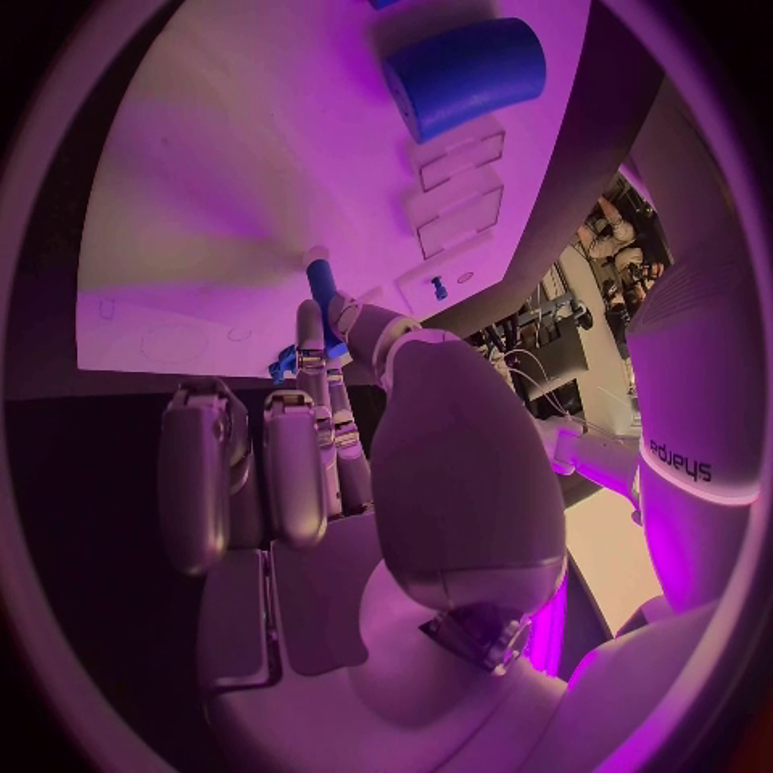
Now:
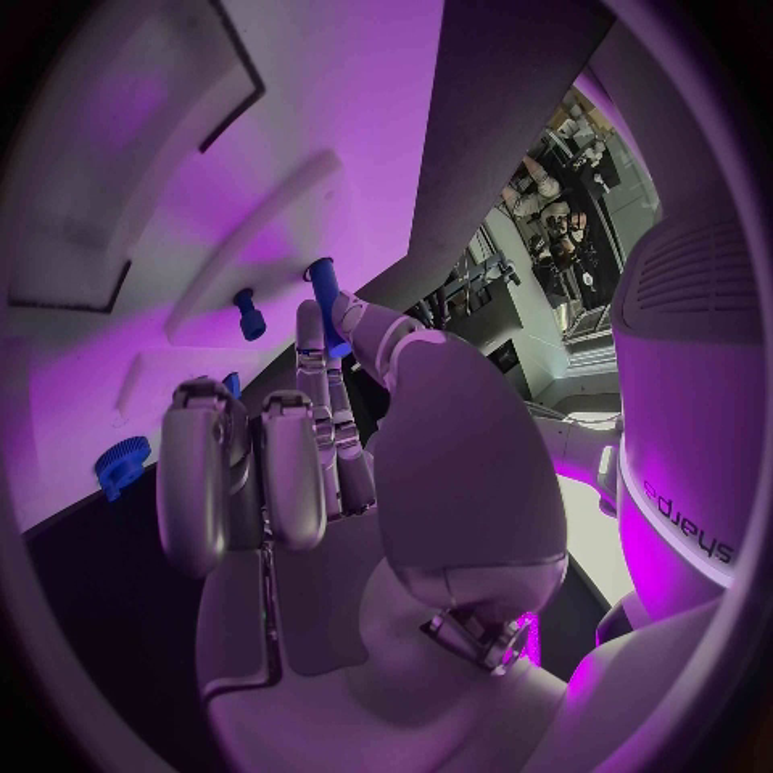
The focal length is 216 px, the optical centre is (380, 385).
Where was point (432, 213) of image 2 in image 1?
[519, 257]
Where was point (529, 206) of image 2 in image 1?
[604, 249]
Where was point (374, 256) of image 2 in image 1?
[484, 278]
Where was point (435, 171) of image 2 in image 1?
[525, 236]
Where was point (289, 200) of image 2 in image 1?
[470, 246]
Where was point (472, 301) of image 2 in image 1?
[541, 336]
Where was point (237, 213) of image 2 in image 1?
[452, 244]
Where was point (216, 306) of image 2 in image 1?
[422, 279]
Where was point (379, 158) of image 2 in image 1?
[503, 233]
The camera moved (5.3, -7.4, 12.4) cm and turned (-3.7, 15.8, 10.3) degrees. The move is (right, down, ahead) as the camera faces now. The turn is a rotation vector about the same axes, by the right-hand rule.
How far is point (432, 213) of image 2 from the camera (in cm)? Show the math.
Same point in image 1: (519, 257)
Lens distortion: too large to triangulate
Estimated depth ≈ 18.6 cm
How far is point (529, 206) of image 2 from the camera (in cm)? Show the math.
Same point in image 1: (604, 249)
Lens distortion: too large to triangulate
Estimated depth ≈ 179.3 cm
